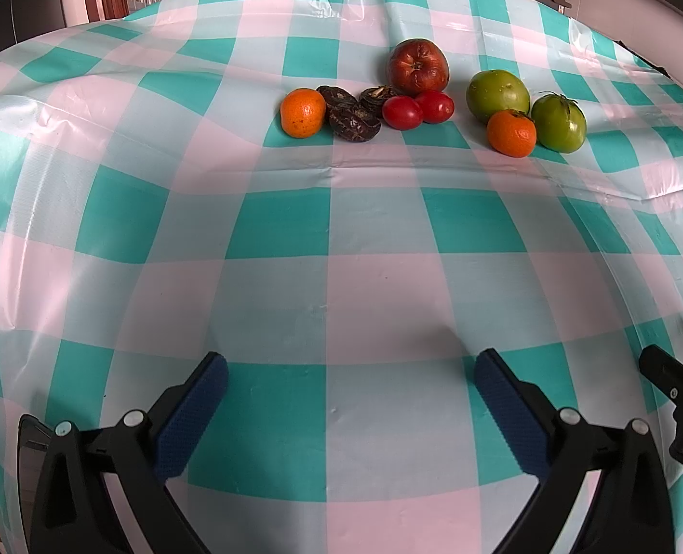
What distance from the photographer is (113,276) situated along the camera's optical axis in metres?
0.147

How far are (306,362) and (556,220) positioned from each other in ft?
0.610

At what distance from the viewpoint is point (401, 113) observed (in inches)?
8.49

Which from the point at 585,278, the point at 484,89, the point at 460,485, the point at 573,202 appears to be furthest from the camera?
the point at 484,89

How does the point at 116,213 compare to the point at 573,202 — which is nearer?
the point at 116,213

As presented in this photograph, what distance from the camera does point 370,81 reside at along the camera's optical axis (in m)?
0.265

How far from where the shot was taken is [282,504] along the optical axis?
0.085m

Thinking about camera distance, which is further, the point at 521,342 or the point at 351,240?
the point at 351,240

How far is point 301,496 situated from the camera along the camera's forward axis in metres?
0.088

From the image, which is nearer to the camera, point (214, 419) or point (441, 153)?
point (214, 419)

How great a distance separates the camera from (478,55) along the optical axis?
248mm

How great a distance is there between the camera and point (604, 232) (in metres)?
0.158

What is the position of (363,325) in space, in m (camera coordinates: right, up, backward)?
(0.010, -0.021, -0.129)

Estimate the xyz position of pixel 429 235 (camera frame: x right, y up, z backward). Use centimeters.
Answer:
(4.9, 2.3, -15.9)

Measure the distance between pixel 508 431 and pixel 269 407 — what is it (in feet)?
0.292

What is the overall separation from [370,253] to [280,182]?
0.283 ft

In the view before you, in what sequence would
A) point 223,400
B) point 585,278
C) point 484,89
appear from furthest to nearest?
point 484,89 > point 585,278 > point 223,400

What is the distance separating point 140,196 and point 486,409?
0.228 meters

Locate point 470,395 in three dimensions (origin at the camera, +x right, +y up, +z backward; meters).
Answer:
(0.053, -0.049, -0.107)

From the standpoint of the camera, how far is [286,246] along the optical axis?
0.515 feet

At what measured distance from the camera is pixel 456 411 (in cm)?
10.4

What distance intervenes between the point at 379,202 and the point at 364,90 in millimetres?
147

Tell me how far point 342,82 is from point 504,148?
0.175 m
